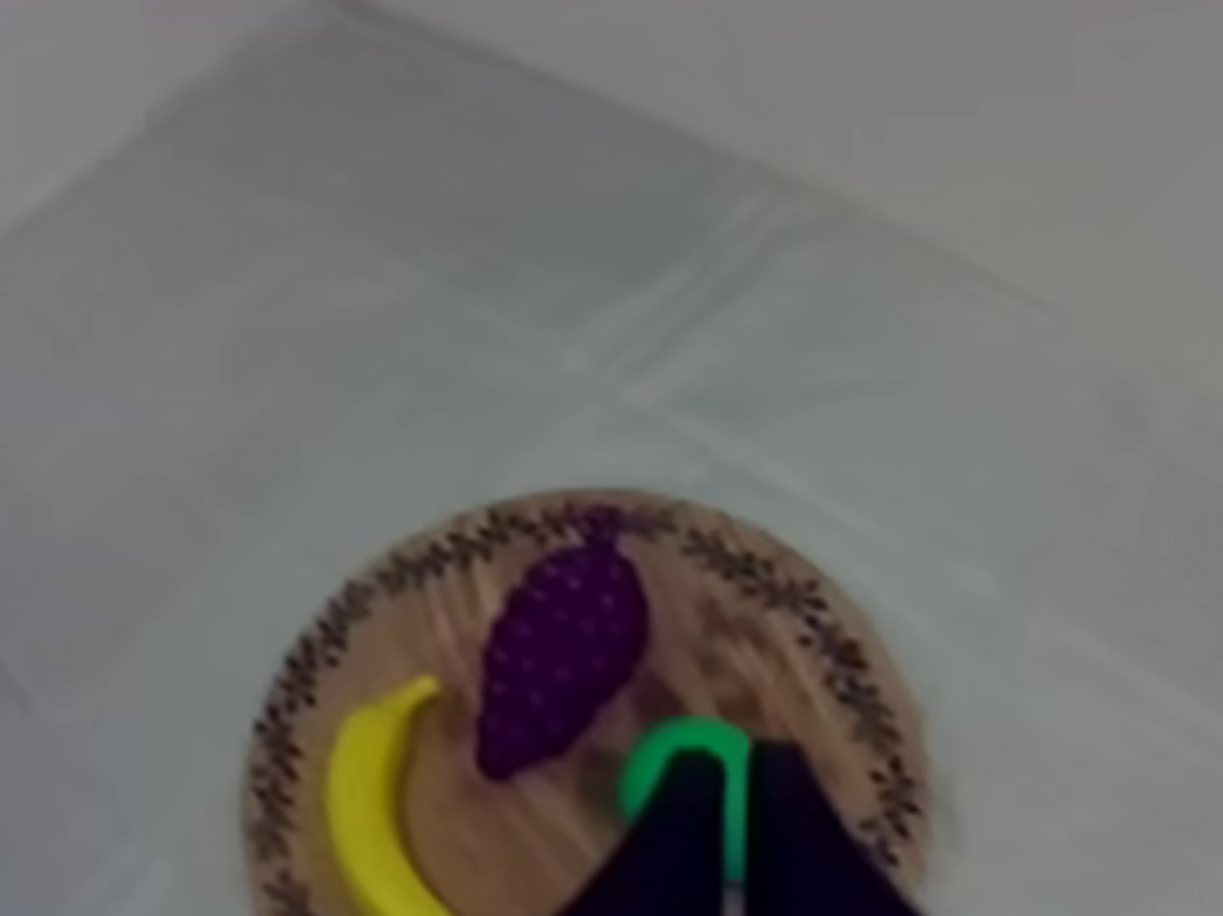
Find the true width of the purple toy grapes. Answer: Approximately 62mm.
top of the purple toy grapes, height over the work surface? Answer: Approximately 49mm.
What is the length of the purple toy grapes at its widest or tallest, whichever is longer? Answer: Approximately 99mm.
